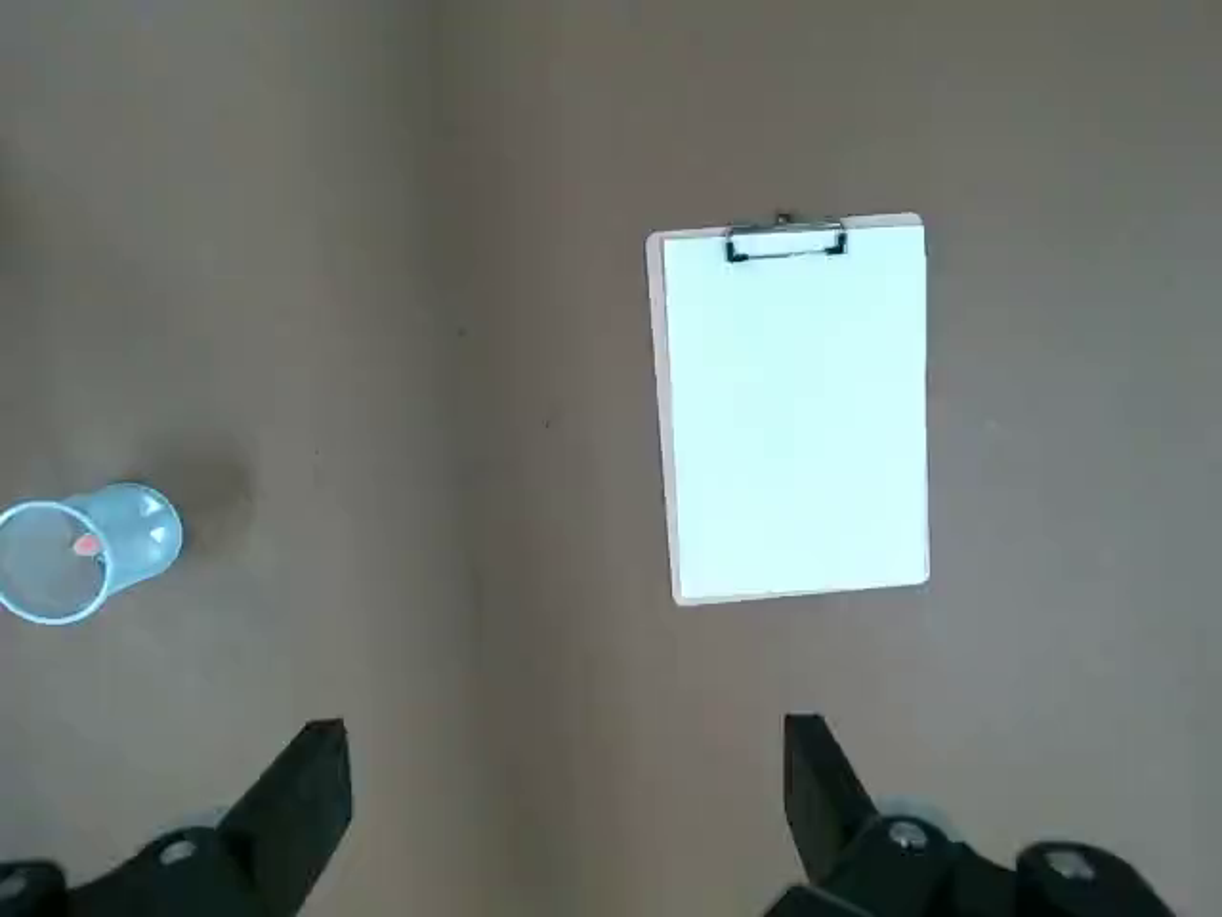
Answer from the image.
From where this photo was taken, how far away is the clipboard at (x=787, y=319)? 59.8 centimeters
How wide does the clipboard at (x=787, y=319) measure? 22.0 centimeters
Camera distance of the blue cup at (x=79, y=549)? 53.8 centimeters
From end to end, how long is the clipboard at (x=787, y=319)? 31.5 centimeters
